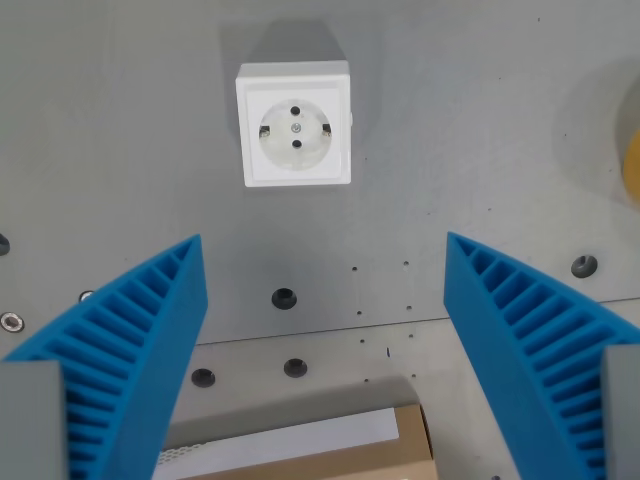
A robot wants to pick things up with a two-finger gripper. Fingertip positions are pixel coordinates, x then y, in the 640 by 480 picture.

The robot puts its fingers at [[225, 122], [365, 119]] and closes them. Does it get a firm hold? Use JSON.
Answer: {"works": true}

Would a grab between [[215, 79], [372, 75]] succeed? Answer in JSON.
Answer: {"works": true}

